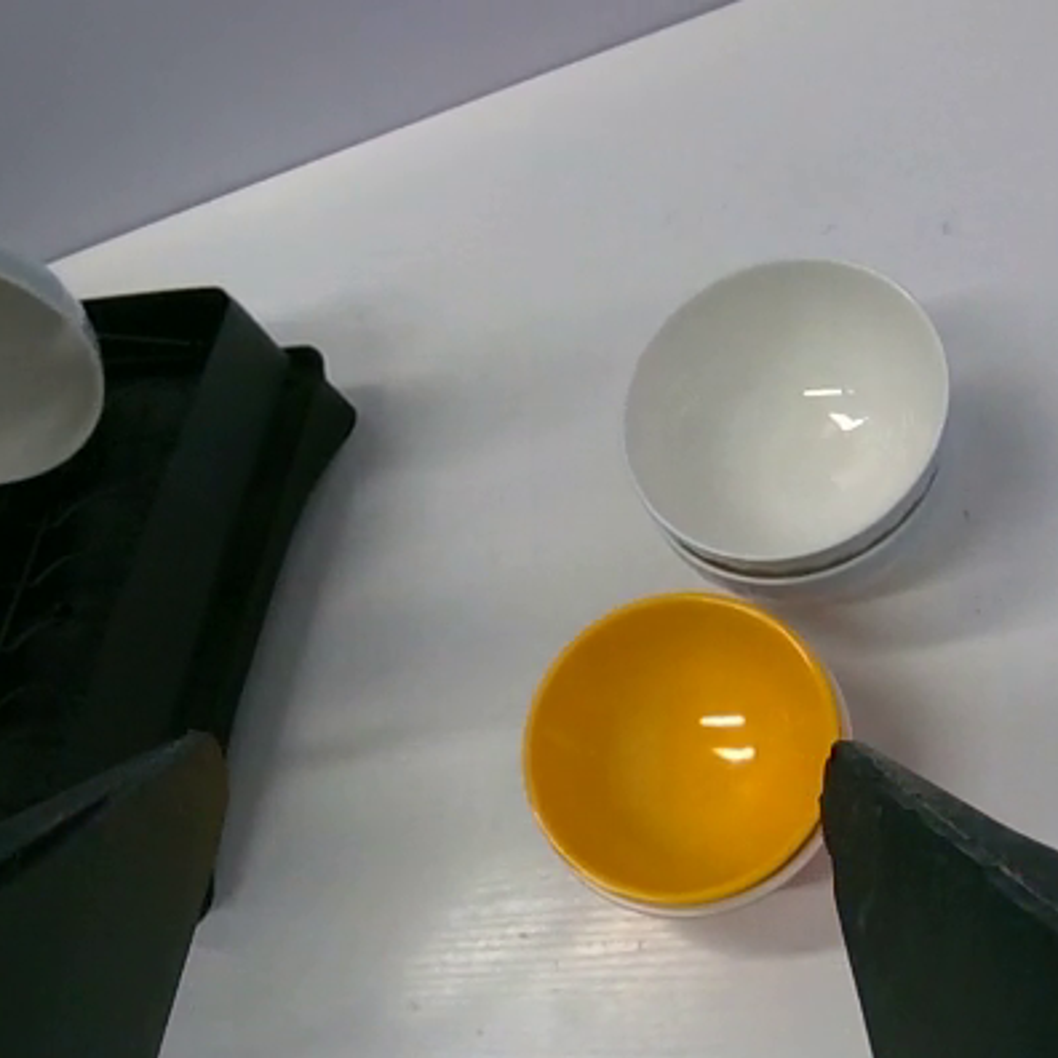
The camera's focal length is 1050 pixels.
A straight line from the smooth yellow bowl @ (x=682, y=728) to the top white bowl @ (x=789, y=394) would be 0.133 m long.
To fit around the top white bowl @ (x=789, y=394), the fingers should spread 0.112 m.
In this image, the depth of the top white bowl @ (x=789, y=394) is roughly 0.396 m.
